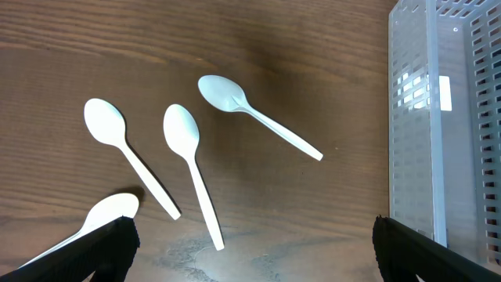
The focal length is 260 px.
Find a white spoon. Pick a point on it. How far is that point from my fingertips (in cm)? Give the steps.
Where the fingertips would meet: pixel (249, 231), depth ≈ 9.5 cm
White spoon: pixel (182, 133), depth ≈ 28.5 cm
Forward = object depth − fingertip depth = 28.5 − 9.5 = 19.0 cm
Right of the fingertips ≈ -7.8 cm
Down from the fingertips ≈ -4.3 cm
Straight-line distance = √(forward² + right² + down²) = √(19.0² + (-7.8)² + (-4.3)²) = 21.0 cm
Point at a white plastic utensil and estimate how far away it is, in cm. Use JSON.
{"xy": [105, 121], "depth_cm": 28.4}
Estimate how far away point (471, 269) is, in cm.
5.7
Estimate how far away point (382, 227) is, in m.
0.089
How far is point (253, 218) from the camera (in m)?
0.278
